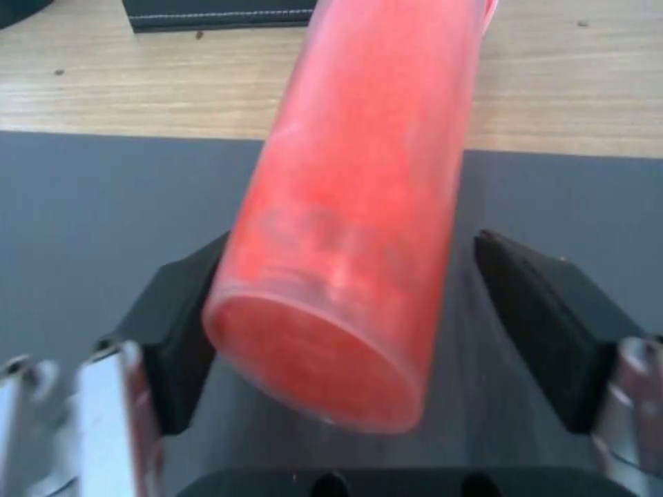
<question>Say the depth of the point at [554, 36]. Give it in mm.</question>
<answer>Approximately 207 mm.</answer>
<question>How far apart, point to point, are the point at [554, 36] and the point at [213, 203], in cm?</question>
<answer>approx 21.9 cm</answer>
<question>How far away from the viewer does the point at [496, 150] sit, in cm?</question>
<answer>That's 15.2 cm.</answer>
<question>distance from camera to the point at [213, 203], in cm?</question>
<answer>Approximately 15.0 cm.</answer>
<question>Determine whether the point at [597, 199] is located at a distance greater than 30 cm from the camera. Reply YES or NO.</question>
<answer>NO.</answer>
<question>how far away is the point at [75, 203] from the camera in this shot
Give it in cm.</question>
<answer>About 15.6 cm.</answer>
